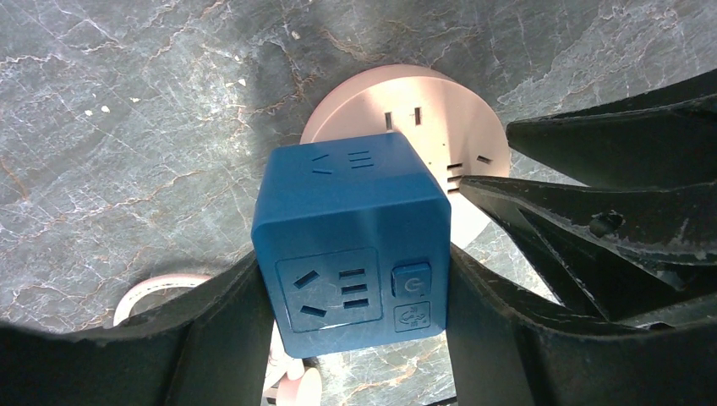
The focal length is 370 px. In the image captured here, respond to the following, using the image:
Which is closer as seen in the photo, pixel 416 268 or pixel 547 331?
pixel 547 331

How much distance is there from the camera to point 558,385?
5.9 cm

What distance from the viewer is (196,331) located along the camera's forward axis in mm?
71

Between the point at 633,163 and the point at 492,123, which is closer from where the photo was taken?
the point at 633,163

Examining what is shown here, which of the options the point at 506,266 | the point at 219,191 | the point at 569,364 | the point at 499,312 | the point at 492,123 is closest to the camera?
the point at 569,364

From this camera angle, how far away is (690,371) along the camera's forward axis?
0.127 feet

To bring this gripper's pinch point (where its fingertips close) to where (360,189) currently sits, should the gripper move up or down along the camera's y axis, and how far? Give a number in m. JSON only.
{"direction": "up", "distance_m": 0.023}

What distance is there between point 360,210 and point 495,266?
0.172 metres

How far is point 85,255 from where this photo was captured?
192mm

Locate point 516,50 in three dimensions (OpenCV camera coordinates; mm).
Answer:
(74, -75, 177)

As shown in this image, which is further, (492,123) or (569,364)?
(492,123)

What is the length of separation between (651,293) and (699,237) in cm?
3.7

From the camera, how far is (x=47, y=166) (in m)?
0.167

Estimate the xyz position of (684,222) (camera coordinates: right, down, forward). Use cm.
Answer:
(6.8, 0.4, 7.7)

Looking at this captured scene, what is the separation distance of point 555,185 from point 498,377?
0.071 metres

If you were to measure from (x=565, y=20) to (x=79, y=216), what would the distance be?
257mm

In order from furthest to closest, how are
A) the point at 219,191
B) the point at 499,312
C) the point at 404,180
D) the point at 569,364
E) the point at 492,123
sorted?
1. the point at 219,191
2. the point at 492,123
3. the point at 404,180
4. the point at 499,312
5. the point at 569,364

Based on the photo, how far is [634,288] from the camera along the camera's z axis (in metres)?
0.111

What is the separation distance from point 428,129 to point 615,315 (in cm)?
9.7

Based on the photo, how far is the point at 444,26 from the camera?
6.54 inches

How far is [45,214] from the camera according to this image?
178 mm

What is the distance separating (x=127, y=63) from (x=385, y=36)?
111mm

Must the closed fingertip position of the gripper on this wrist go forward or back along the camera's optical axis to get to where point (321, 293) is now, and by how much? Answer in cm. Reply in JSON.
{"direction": "back", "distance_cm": 3.5}

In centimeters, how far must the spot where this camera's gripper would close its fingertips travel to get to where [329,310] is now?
3.6

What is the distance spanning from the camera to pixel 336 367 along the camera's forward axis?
0.878 ft

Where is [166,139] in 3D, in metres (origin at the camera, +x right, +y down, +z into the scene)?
(-0.092, -0.030, 0.170)

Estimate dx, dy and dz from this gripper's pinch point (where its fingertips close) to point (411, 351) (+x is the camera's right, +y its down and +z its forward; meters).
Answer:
(0.037, 0.091, 0.123)
